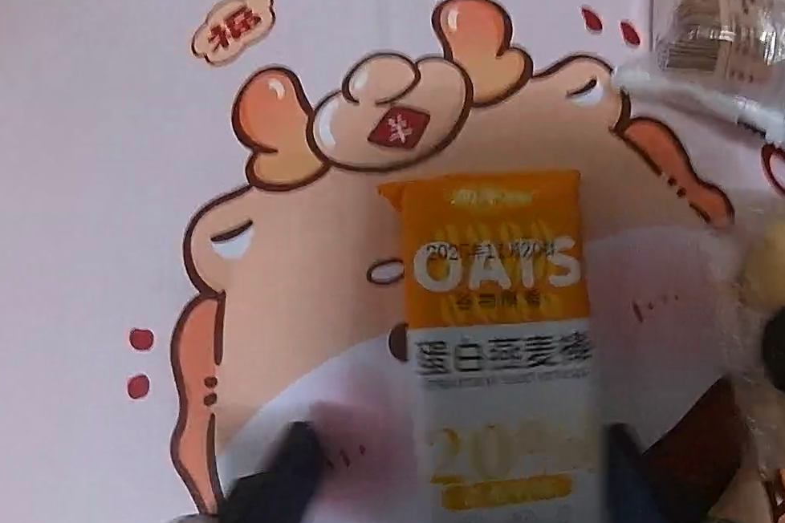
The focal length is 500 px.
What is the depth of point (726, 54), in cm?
10.9
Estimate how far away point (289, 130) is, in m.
0.143
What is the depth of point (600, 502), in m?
0.102
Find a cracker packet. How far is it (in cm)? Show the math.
Position in the image: (494, 249)
Edge pixels: (413, 419), (597, 402)
Apparent span = √((597 − 413)² + (419 − 402)²) = 185 px
Physical span ≈ 4.1 cm
Distance = focal length × physical span ÷ apparent span = 500 × 4.1 ÷ 185 = 11.1 cm
